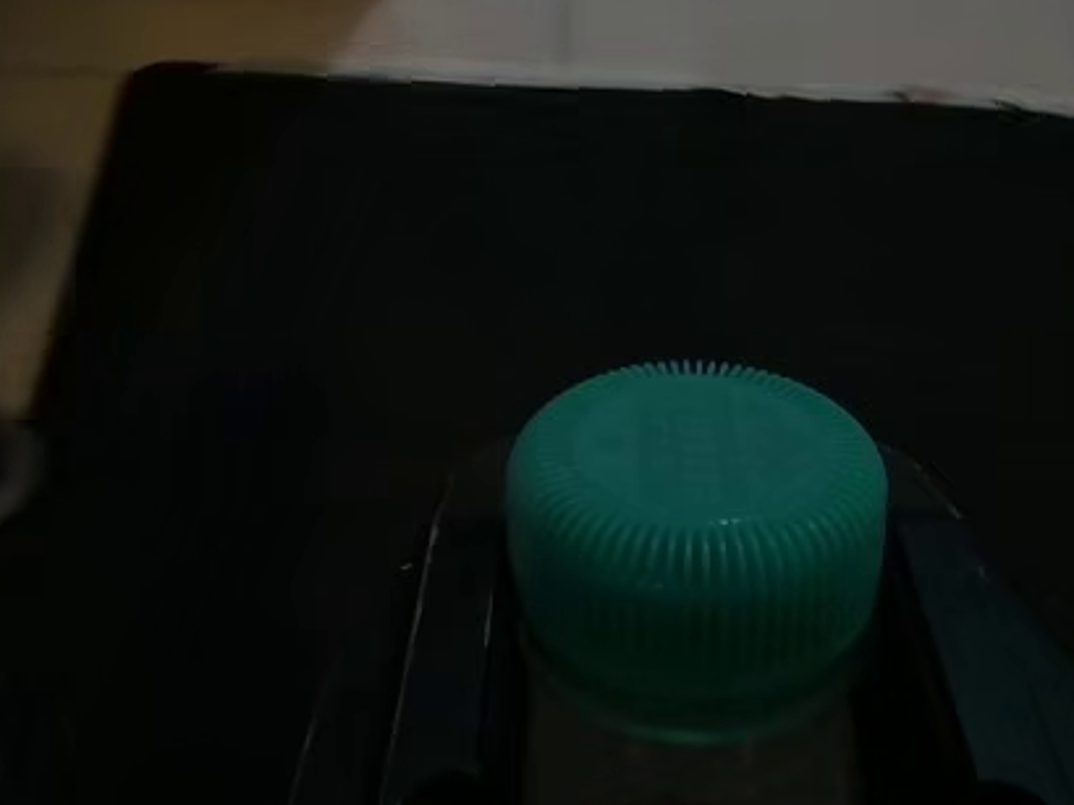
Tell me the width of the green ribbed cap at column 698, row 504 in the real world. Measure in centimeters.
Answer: Close to 2.4cm.
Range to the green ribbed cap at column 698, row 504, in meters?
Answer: That's 0.065m.
